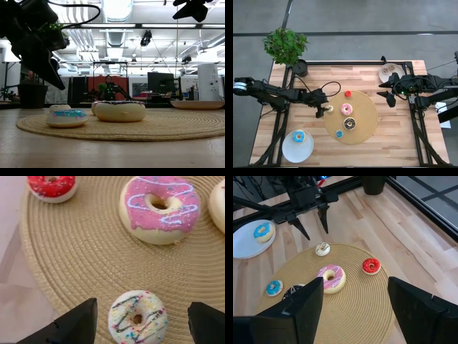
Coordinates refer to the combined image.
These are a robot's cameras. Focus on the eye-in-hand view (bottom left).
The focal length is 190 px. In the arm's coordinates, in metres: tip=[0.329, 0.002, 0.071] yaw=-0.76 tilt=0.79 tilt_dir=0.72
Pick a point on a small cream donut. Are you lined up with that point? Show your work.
Small cream donut: at (137, 320)
Where the gripper would land, going straight down: (135, 322)
Offset right in the image ≈ 0.002 m
Offset up in the image ≈ 0.002 m
Image right, in the arm's axes = (cos(yaw), sin(yaw)) = (cos(-0.76), sin(-0.76)) = (0.725, -0.689)
Image up, in the arm's axes = (-sin(yaw), cos(yaw)) = (0.689, 0.725)
Move = offset right * image right + offset up * image up = 0.002 * (0.725, -0.689) + 0.002 * (0.689, 0.725) = (0.003, 0.000) m
Goal = tip + move = (0.329, 0.002) + (0.003, 0.000) = (0.332, 0.002) m
Length of the move = sqrt(0.003^2 + 0.000^2) = 0.003 m
Lined up (within 0.02 m)? 0.003 < 0.02, so yes
